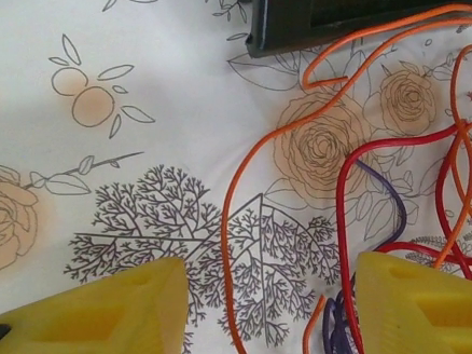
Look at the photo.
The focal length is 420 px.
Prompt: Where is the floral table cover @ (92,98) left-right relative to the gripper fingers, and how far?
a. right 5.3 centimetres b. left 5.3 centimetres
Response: b

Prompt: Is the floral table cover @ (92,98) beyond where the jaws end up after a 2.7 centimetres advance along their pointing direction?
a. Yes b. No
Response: a

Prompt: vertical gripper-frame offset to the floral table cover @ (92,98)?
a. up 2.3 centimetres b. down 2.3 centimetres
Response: a

